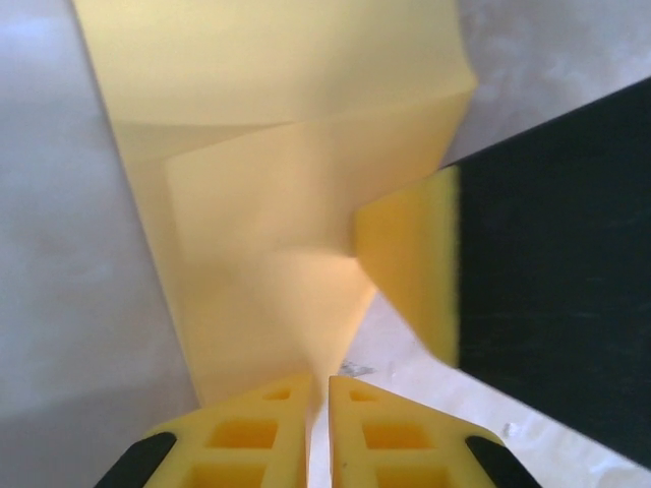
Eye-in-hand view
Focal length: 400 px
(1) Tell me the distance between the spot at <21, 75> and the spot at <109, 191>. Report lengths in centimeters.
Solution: About 2.2 centimeters.
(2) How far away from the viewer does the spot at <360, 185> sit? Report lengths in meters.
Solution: About 0.102 meters.
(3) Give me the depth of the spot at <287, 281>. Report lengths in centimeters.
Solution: About 9.5 centimeters.
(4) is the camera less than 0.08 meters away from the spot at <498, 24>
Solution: No.
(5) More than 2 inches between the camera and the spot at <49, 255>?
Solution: Yes.
